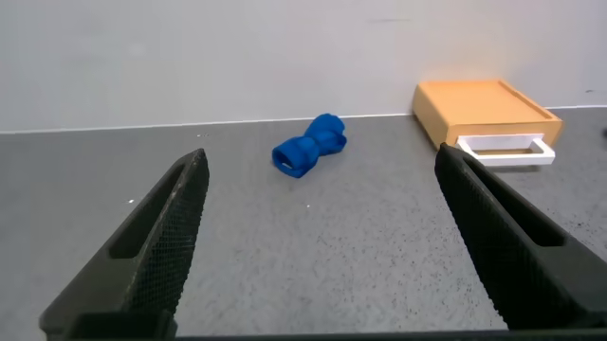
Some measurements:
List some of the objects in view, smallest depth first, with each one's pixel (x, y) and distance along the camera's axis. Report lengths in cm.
1. wooden box: [493, 121]; 54.7 cm
2. blue cloth: [294, 157]; 55.9 cm

